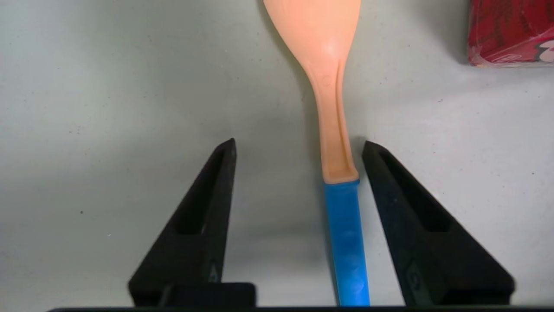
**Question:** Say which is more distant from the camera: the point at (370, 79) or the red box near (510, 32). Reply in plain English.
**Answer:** The point at (370, 79).

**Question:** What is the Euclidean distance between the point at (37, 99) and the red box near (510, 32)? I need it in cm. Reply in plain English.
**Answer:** It comes to 19.4 centimeters.

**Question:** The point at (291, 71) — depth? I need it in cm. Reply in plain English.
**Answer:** The depth is 12.3 centimeters.

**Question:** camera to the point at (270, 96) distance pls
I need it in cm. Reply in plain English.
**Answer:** Its depth is about 12.5 centimeters.

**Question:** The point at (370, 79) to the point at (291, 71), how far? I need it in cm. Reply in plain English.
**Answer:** About 3.5 centimeters, straight-line.

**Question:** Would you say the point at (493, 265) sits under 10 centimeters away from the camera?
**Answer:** yep

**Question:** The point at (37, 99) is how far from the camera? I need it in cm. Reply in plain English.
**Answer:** Approximately 12.8 centimeters.

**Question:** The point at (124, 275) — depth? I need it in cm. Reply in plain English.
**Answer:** Estimated at 14.0 centimeters.

